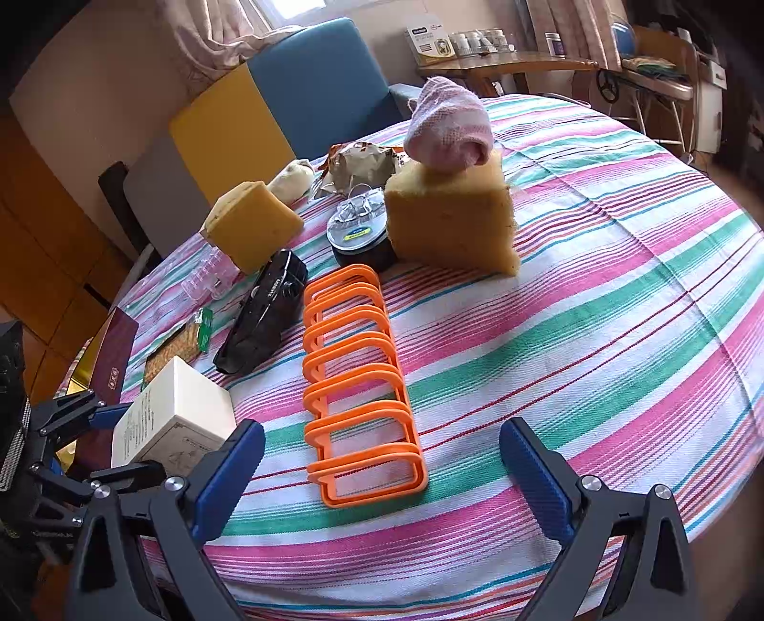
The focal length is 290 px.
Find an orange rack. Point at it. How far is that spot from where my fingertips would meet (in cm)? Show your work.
Where the fingertips would meet: at (383, 417), depth: about 12.9 cm
Orange rack: at (354, 281), depth: about 17.5 cm
Ahead = object depth - fingertip depth = 17.5 - 12.9 = 4.6 cm
Right of the fingertips: about -1.7 cm
Down from the fingertips: about -6.9 cm
Total distance = sqrt(ahead^2 + right^2 + down^2) = sqrt(4.6^2 + (-1.7)^2 + (-6.9)^2) = 8.5 cm
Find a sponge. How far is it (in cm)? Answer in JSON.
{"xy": [248, 223], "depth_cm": 23.4}
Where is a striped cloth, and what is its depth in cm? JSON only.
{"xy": [624, 339], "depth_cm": 10.4}
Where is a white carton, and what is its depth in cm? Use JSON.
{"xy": [181, 419], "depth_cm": 12.1}
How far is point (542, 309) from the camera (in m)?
0.131
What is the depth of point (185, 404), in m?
0.131
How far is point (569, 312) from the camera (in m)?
0.124
